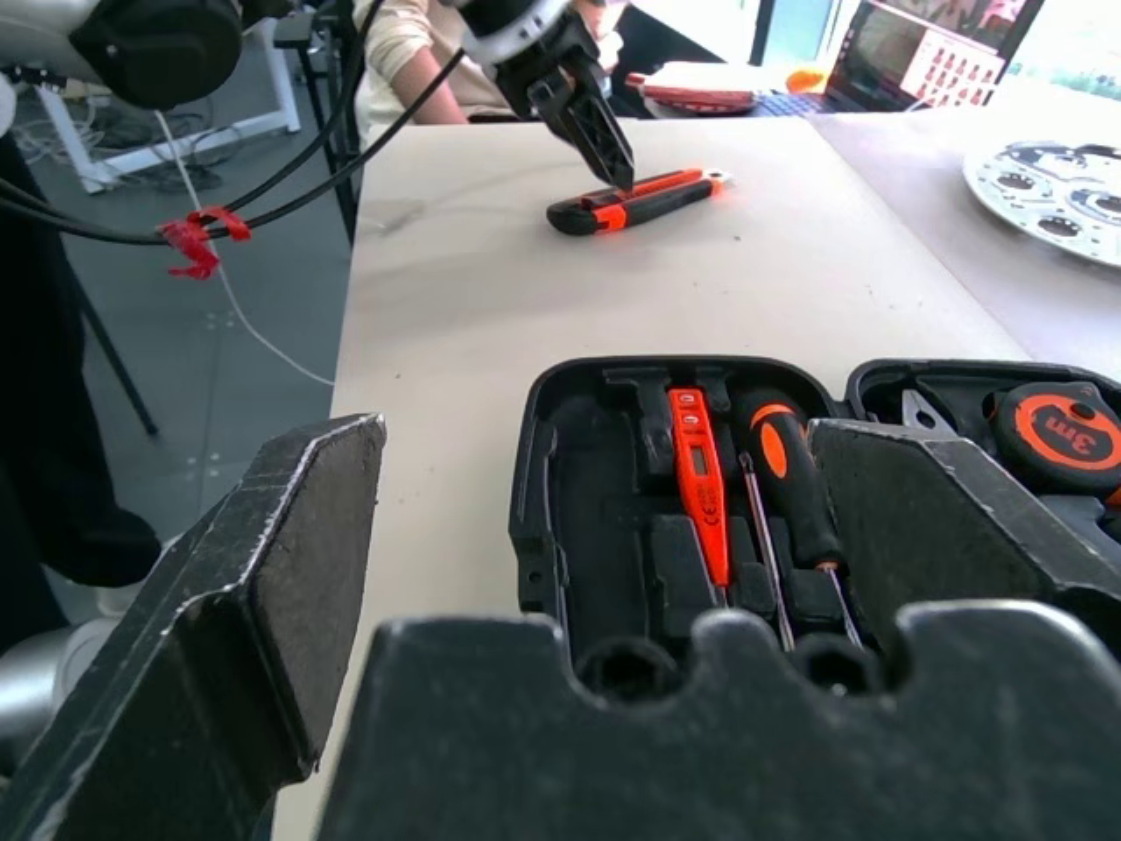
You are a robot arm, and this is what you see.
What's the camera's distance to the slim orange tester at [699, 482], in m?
About 0.281 m.
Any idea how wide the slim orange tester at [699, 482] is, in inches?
About 0.7 in.
